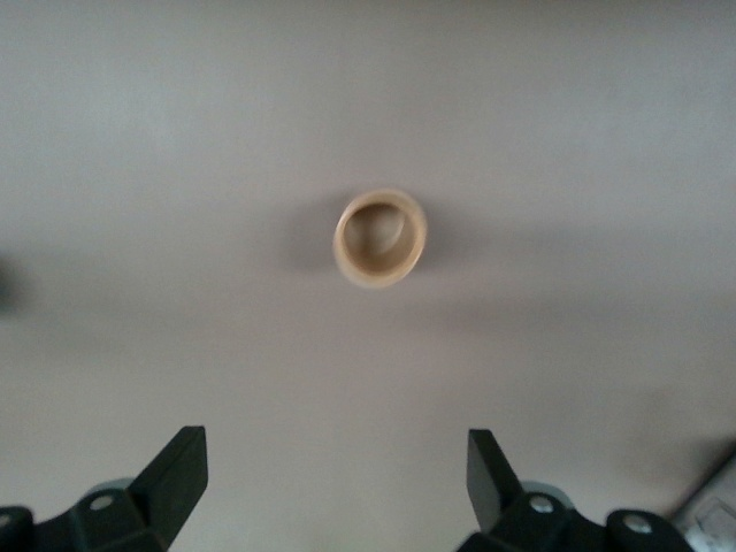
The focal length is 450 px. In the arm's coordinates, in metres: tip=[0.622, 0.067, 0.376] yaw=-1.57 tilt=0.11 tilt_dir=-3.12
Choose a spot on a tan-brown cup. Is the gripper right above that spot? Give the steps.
Tan-brown cup: pixel (380, 240)
Where the gripper would land: (355, 279)
Error right in the picture ≈ 0.027 m
Error up in the picture ≈ 0.020 m
Picture right, in the arm's axes = (cos(yaw), sin(yaw)) = (cos(-1.57), sin(-1.57)) = (0.001, -1.000)
Picture up, in the arm's axes = (-sin(yaw), cos(yaw)) = (1.000, 0.001)
Move = error right × picture right + error up × picture up = 0.027 × (0.001, -1.000) + 0.020 × (1.000, 0.001) = (0.020, -0.027) m
New position = tip + move = (0.622, 0.067) + (0.020, -0.027) = (0.642, 0.040) m
Length of the move = √(0.020² + (-0.027)²) = 0.034 m
Lined up (within 0.02 m)? 0.034 ≥ 0.02, so no
